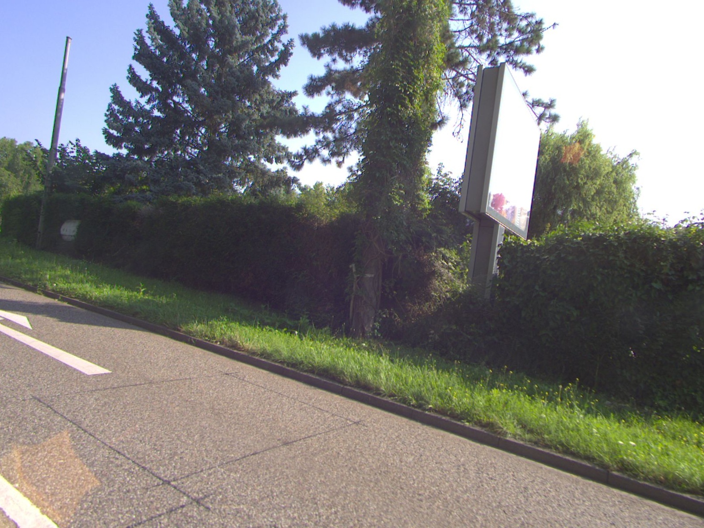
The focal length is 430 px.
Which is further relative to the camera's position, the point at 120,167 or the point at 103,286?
the point at 120,167

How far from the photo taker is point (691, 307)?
19.0 feet

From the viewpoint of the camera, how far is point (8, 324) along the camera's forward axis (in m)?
6.73

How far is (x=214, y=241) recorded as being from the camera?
41.1 ft

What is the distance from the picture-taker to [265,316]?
890 centimetres

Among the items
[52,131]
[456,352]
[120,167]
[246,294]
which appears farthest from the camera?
[52,131]

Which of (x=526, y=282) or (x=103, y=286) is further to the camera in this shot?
(x=103, y=286)

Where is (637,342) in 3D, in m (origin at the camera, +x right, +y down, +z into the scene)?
(4.33, 1.15, 6.30)

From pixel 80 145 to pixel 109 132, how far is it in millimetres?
3287

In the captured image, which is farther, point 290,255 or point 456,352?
point 290,255

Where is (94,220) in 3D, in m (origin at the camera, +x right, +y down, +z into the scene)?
(-9.80, -1.60, 17.31)

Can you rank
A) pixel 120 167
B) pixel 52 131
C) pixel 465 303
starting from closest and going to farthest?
pixel 465 303 → pixel 120 167 → pixel 52 131

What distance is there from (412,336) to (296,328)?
2.22m

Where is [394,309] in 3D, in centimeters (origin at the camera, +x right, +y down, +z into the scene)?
(88, 90, 883)

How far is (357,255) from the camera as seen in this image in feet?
29.4

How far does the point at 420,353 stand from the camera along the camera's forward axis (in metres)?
7.58

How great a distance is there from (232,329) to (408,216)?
3.95m

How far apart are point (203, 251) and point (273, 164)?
1064cm

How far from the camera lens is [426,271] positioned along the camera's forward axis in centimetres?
860

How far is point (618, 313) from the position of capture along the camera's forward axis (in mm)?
6224

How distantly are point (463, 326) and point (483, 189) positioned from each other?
2557mm

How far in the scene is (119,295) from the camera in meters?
9.45

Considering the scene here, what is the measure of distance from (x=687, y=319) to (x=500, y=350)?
9.01 feet
